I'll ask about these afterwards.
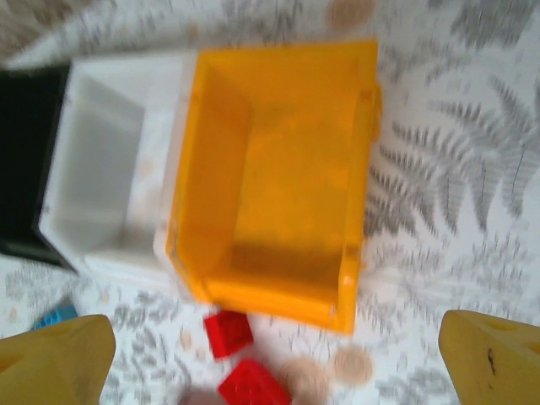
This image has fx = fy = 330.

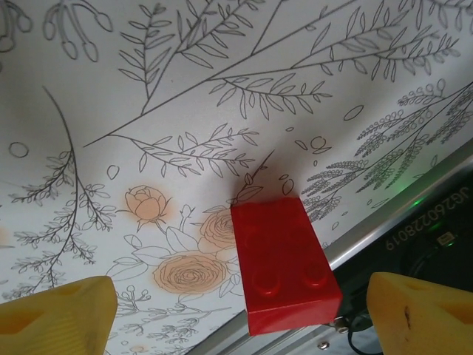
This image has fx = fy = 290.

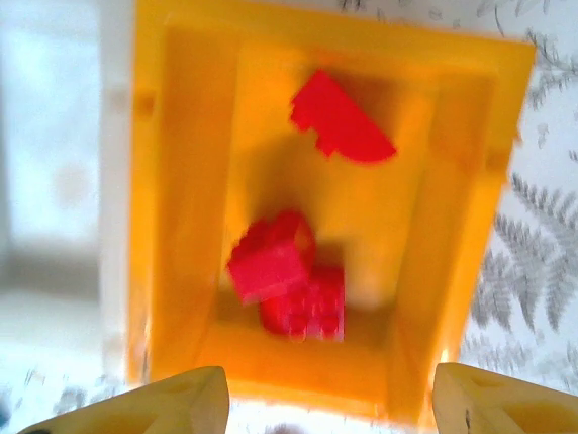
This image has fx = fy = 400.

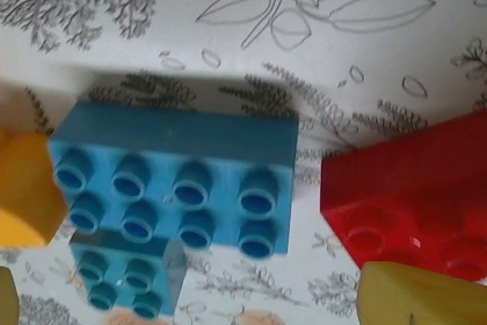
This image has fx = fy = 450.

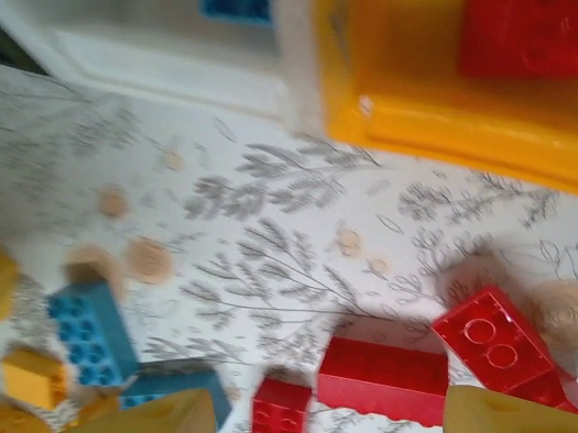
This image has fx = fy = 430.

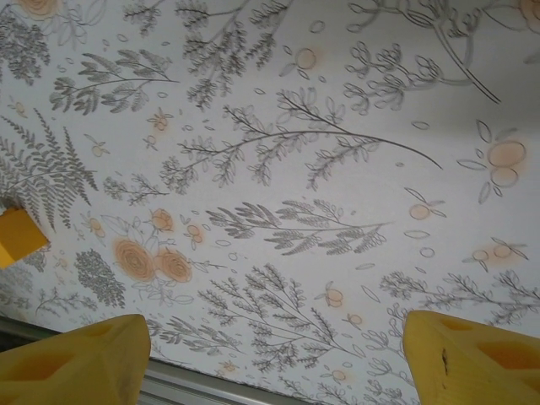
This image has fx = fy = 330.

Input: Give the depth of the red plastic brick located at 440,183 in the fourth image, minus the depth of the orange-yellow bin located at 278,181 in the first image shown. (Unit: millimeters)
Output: -180 millimeters
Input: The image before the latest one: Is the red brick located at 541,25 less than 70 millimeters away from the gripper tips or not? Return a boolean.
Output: false
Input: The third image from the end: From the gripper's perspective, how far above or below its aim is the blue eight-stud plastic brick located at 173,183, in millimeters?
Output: 7 millimeters up
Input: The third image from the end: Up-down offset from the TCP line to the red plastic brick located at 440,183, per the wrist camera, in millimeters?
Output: 18 millimeters up
